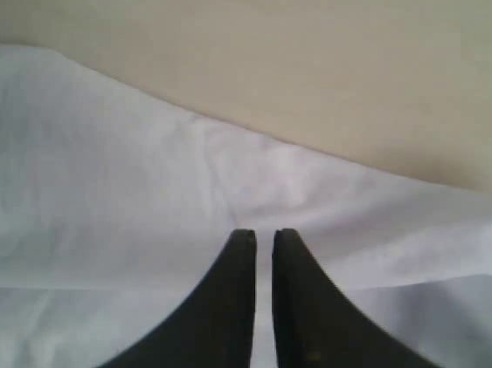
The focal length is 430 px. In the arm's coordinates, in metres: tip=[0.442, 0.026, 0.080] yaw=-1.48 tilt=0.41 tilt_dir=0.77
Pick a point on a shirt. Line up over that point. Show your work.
Shirt: pixel (117, 168)
Where the gripper would land: (312, 195)
Gap right in the image ≈ -0.112 m
Gap up in the image ≈ 0.010 m
Image right, in the arm's axes = (cos(yaw), sin(yaw)) = (cos(-1.48), sin(-1.48)) = (0.091, -0.996)
Image up, in the arm's axes = (-sin(yaw), cos(yaw)) = (0.996, 0.091)
Move = gap right × image right + gap up × image up = -0.112 × (0.091, -0.996) + 0.010 × (0.996, 0.091) = (0.000, 0.112) m
New position = tip + move = (0.442, 0.026) + (0.000, 0.112) = (0.442, 0.138) m
Distance to move = √(0.000² + 0.112²) = 0.112 m
Lined up before the move (within 0.02 m)? 0.112 ≥ 0.02, so no
